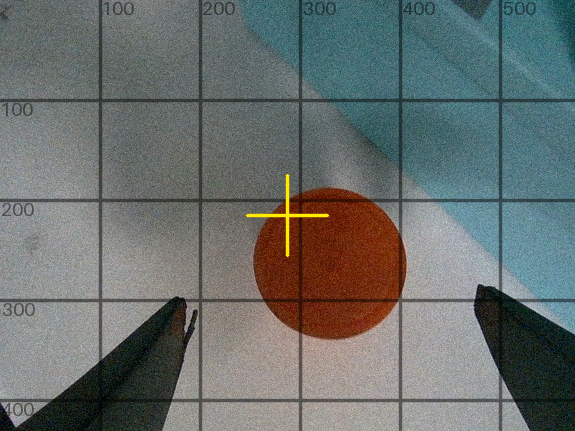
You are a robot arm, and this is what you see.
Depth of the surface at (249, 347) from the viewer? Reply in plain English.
The range from the camera to the surface at (249, 347) is 17.7 cm.
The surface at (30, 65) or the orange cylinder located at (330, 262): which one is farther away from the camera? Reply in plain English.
As for the surface at (30, 65) and the orange cylinder located at (330, 262), the farther away is the surface at (30, 65).
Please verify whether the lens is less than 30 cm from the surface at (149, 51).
yes
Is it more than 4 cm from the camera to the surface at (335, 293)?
yes
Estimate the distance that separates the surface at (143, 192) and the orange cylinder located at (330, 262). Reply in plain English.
From the surface at (143, 192) to the orange cylinder located at (330, 262) it is 12.7 cm.
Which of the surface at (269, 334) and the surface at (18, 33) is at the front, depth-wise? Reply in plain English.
Depth-wise, of the surface at (269, 334) and the surface at (18, 33), the nearer is the surface at (269, 334).
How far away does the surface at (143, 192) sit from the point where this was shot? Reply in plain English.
Along the camera's viewing axis, the surface at (143, 192) is 19.2 cm out.
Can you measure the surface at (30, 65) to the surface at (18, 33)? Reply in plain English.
The distance from the surface at (30, 65) to the surface at (18, 33) is 2.3 cm.
